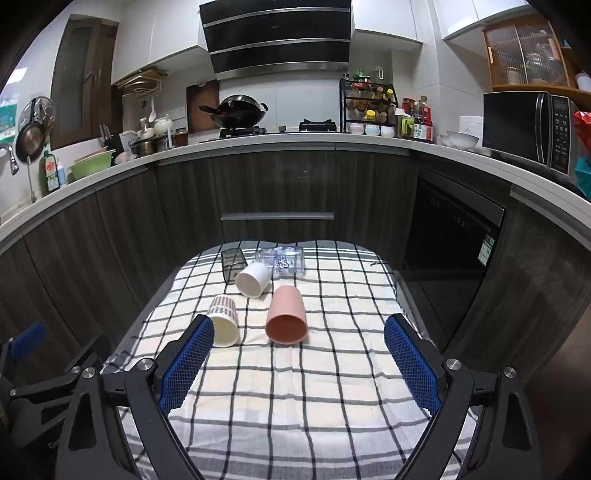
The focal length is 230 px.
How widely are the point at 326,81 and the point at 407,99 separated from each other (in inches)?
21.67

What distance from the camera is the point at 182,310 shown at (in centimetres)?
46.4

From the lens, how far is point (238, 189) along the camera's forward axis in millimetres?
1080

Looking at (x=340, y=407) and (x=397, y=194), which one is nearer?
(x=340, y=407)

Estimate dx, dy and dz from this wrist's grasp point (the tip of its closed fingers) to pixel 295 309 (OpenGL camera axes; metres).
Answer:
(-0.008, -0.059, -0.253)

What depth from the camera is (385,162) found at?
95.7 centimetres

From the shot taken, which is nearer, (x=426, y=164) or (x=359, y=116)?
(x=426, y=164)

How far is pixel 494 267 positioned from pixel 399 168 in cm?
68.0

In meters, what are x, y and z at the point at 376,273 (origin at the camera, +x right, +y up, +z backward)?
(0.204, -0.052, -0.578)

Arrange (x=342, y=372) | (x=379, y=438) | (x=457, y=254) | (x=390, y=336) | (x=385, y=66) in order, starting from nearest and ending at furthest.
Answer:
1. (x=390, y=336)
2. (x=379, y=438)
3. (x=342, y=372)
4. (x=457, y=254)
5. (x=385, y=66)

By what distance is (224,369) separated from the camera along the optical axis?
0.34 m

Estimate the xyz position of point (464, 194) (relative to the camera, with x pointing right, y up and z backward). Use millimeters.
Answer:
(537, 193, -577)

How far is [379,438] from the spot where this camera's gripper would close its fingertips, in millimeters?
260

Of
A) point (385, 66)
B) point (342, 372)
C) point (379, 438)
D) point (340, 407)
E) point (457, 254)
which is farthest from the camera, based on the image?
point (385, 66)

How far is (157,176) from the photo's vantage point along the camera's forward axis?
1.05 m

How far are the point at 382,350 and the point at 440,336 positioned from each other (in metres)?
0.56

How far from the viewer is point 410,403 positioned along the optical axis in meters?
0.26

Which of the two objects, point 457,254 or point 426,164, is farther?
point 426,164

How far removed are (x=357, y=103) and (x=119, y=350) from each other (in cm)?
189.3

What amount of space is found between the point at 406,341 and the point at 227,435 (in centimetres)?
30.9

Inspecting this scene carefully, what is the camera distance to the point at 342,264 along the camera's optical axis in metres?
0.62

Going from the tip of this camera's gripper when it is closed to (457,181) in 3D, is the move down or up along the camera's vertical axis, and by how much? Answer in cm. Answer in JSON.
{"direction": "up", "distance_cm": 28.3}

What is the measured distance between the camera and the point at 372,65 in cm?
107.0

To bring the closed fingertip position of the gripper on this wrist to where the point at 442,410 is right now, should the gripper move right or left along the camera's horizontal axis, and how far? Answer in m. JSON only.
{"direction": "right", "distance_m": 0.043}

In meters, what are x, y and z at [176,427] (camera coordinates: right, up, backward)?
(-0.183, -0.259, -0.227)

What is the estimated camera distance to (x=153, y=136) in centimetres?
127.7

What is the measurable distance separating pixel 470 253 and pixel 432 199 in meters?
0.33
